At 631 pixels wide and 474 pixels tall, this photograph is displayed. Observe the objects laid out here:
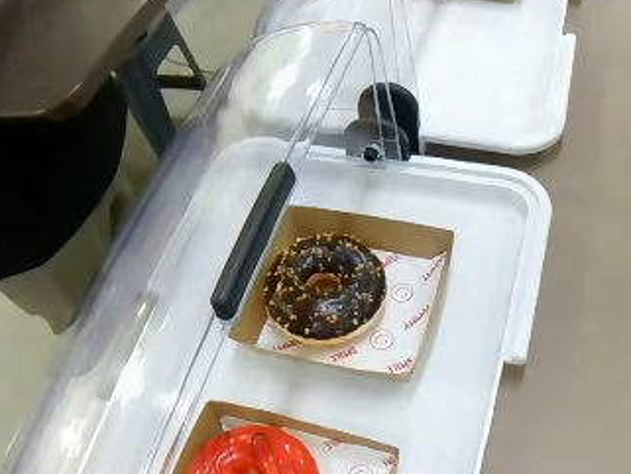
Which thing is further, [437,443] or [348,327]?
[348,327]

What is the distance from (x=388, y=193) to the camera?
605 millimetres

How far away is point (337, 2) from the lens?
20.50 inches

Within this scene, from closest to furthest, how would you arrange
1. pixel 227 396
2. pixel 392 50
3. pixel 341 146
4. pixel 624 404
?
pixel 624 404 < pixel 227 396 < pixel 392 50 < pixel 341 146

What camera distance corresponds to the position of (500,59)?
69.9 centimetres

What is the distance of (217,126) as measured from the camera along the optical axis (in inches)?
17.78

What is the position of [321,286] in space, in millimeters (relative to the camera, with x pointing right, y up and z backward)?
(4, -37, -536)

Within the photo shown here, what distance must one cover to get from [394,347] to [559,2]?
0.471m

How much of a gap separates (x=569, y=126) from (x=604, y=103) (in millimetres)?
53

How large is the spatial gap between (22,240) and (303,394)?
18.80 inches

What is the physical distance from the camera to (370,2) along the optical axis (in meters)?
0.522

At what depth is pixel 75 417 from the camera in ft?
1.132

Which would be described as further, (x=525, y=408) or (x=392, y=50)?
(x=392, y=50)

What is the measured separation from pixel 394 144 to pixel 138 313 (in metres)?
0.290

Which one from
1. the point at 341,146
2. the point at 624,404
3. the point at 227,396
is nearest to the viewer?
the point at 624,404

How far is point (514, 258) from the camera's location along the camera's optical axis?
54.3cm

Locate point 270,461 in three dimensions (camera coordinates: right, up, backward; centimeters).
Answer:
(-3.2, -14.4, -44.7)

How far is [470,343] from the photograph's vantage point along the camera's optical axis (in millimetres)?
506

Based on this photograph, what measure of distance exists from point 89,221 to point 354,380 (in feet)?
1.716

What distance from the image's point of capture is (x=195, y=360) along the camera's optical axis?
347 millimetres

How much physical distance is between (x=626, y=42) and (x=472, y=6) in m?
0.176

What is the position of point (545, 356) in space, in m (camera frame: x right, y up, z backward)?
(0.168, -0.087, -0.498)

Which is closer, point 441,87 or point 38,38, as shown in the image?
point 38,38
